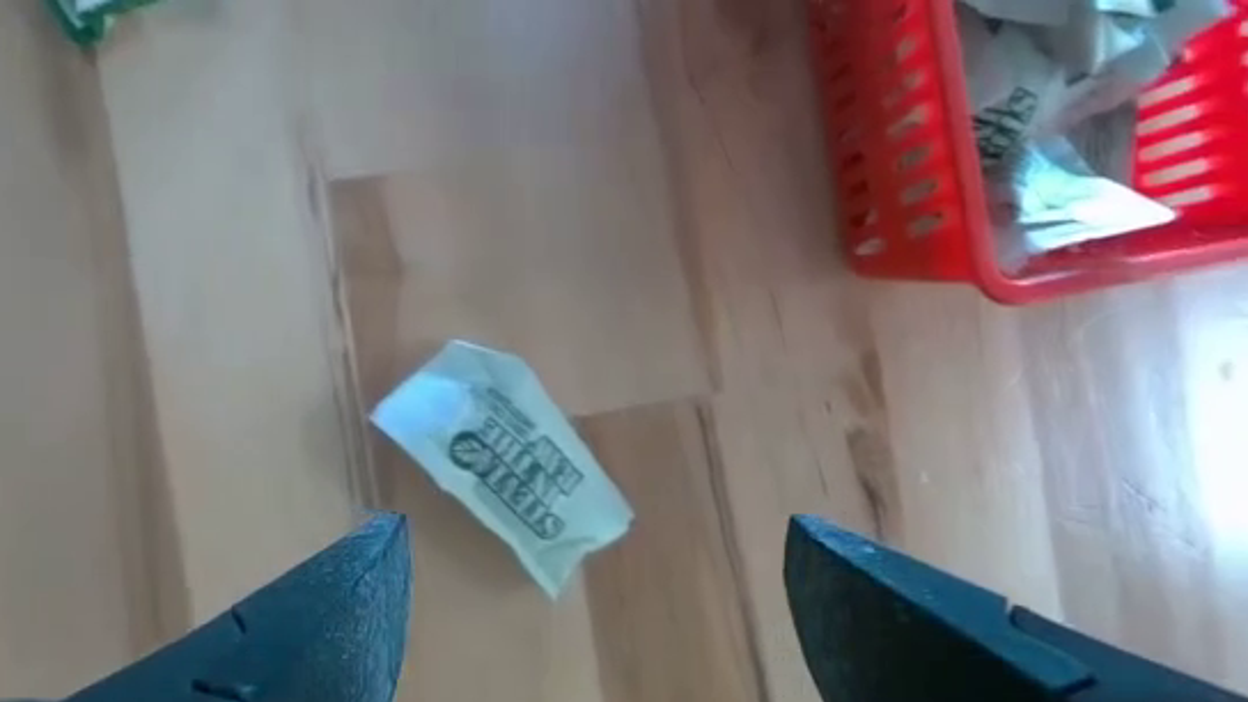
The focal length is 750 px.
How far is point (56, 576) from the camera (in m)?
0.158
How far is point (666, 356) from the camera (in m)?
0.184
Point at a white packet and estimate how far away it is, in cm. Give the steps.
Pixel: (471, 420)
Opposite edges: (423, 366), (605, 545)
Apparent span = √((605 - 423)² + (545 - 366)²) = 255 px
True span ≈ 6.0 cm
Depth = focal length · true span / apparent span = 750 · 6.0 / 255 = 17.6 cm
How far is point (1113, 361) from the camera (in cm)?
21.0
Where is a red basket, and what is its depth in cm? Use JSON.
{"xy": [888, 65], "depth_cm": 15.9}
